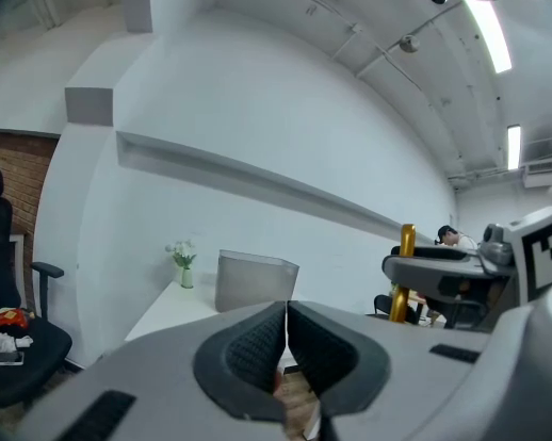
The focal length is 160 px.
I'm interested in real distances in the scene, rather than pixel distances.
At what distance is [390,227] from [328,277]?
1047mm

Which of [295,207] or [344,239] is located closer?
[295,207]

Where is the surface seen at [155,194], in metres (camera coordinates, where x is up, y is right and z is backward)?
(0.152, -0.713, -0.822)

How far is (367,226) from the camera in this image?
1.449 m

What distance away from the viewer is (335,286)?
1262 millimetres

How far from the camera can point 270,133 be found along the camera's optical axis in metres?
0.934

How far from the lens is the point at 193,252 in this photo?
868mm

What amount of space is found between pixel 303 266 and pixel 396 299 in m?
1.053

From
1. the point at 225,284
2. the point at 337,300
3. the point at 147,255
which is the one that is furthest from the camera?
the point at 337,300

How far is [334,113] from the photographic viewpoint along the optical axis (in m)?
1.172

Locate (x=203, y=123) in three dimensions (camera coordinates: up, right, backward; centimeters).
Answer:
(54.7, -41.5, -78.4)

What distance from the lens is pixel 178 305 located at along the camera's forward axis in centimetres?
56.5

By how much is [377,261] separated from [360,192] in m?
0.823

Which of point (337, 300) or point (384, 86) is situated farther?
point (384, 86)

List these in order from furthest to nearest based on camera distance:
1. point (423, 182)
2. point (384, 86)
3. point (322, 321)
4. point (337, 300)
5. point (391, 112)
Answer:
point (423, 182) > point (391, 112) > point (384, 86) > point (337, 300) > point (322, 321)

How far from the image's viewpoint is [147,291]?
2.518 feet

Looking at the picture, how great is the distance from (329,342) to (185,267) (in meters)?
0.877

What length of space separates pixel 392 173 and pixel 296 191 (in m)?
1.164

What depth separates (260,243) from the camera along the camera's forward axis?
104.4 cm

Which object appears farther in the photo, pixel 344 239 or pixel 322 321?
pixel 344 239

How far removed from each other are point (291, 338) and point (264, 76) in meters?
1.435

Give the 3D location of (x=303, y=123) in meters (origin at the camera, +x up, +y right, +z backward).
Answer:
(0.700, 0.190, -1.035)

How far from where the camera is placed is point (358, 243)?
138.5 centimetres
